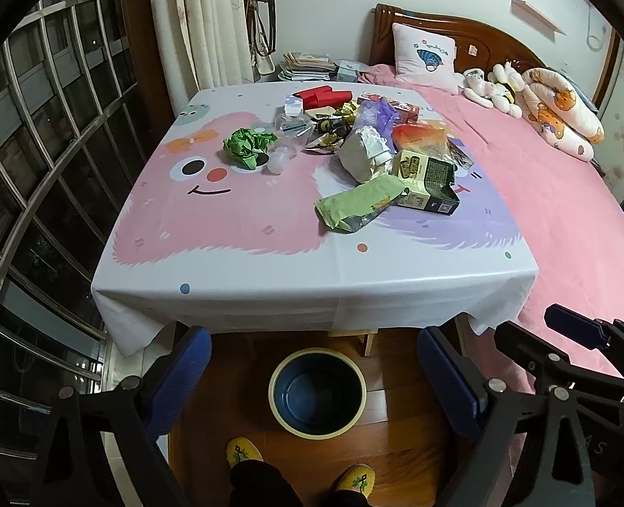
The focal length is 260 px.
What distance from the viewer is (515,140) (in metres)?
0.850

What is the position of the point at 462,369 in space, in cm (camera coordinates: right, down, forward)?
(5.2, 4.0, 7.3)

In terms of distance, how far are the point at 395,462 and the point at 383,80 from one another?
5.276ft

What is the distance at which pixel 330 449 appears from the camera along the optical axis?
0.680 m

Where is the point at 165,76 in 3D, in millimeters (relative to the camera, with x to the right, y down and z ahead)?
(-450, -547, 580)

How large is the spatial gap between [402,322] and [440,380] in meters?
0.307

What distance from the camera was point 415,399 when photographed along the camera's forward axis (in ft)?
2.533

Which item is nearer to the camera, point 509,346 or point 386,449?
point 509,346

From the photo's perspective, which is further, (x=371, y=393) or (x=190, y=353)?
(x=371, y=393)

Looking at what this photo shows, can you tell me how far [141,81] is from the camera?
1.943ft

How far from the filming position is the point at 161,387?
0.215 feet

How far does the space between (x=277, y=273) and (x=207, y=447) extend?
800 mm

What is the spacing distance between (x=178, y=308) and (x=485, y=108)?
5.156 feet

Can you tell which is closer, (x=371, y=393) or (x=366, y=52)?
(x=371, y=393)

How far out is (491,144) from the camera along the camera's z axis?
2.542ft

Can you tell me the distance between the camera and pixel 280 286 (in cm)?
28.1

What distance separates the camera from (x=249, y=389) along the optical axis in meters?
0.793

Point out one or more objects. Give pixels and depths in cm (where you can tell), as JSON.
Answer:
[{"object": "red box", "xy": [323, 96], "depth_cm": 47.2}, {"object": "white crumpled bag", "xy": [366, 156], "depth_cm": 34.0}, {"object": "blue trash bin", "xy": [317, 392], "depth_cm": 78.0}, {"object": "cartoon tablecloth", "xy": [236, 224], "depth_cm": 32.8}, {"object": "small clear bottle", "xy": [280, 162]}, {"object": "green wrapper", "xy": [359, 203], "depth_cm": 31.3}]
